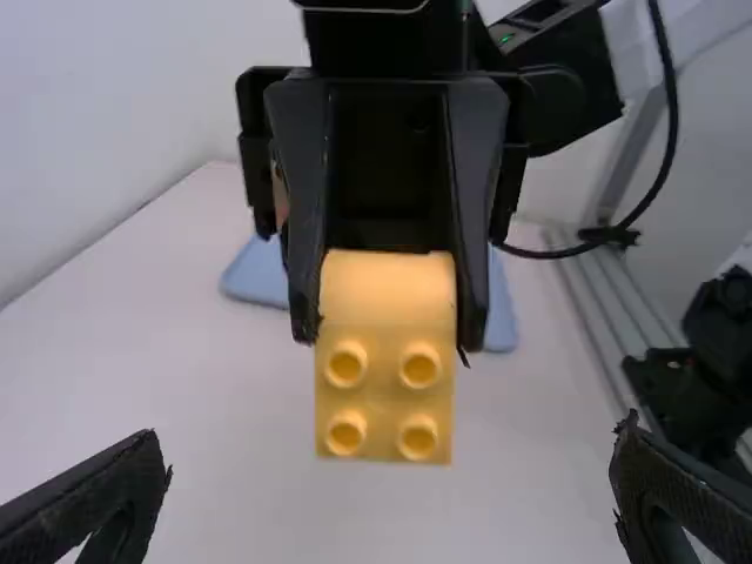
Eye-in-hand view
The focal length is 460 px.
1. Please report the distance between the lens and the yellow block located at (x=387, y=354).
10.0 centimetres
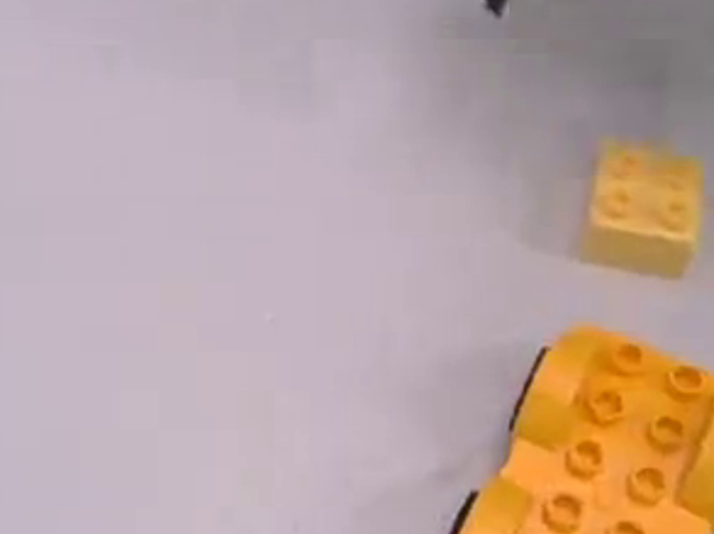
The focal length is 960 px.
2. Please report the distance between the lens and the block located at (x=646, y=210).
28.8 centimetres
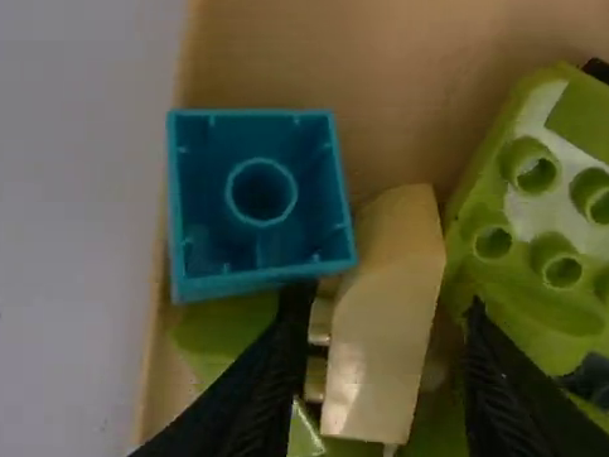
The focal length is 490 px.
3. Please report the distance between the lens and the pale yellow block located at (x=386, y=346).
9.8 centimetres
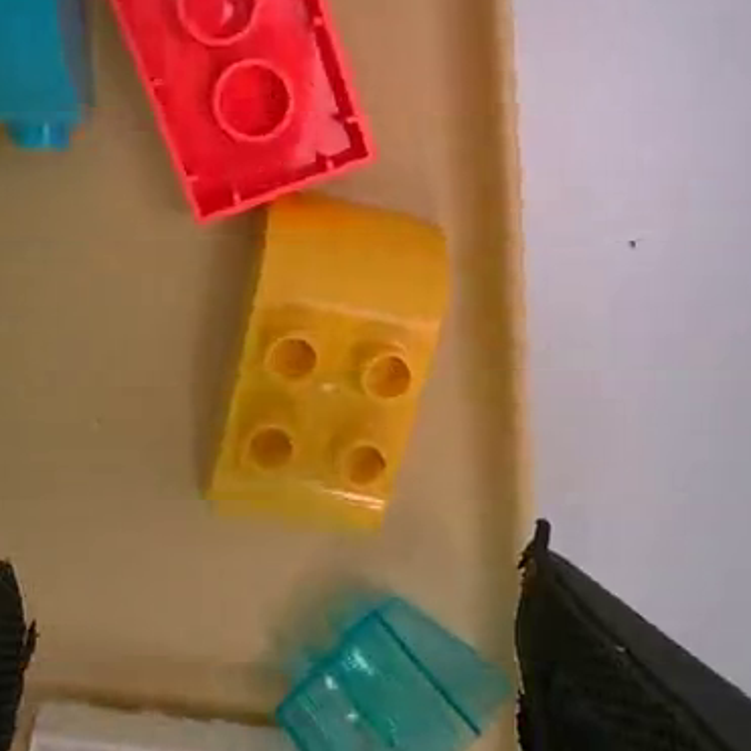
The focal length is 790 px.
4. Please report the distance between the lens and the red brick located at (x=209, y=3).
12.2 centimetres
